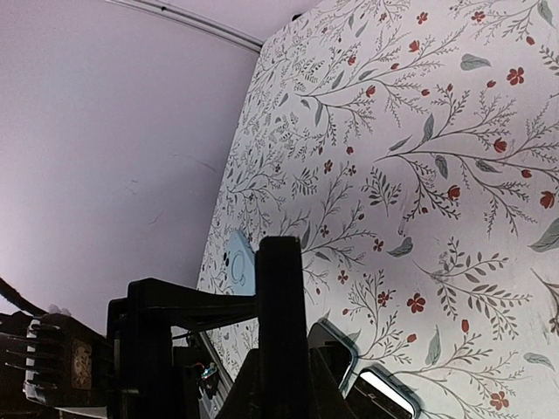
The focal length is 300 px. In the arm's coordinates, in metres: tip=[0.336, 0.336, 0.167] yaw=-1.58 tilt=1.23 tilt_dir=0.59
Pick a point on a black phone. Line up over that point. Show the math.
Black phone: pixel (373, 397)
Spot straight below the gripper: (474, 330)
Gap right in the picture ≈ -0.097 m
Gap up in the picture ≈ -0.049 m
Picture right, in the arm's axes = (cos(yaw), sin(yaw)) = (cos(-1.58), sin(-1.58)) = (-0.009, -1.000)
Picture up, in the arm's axes = (-sin(yaw), cos(yaw)) = (1.000, -0.009)
Move = gap right × picture right + gap up × picture up = -0.097 × (-0.009, -1.000) + (-0.049) × (1.000, -0.009) = (-0.048, 0.097) m
Goal = tip + move = (0.336, 0.336) + (-0.048, 0.097) = (0.288, 0.433) m
Length of the move = √((-0.048)² + 0.097²) = 0.108 m
Lined up already (within 0.02 m)? 0.108 ≥ 0.02, so no
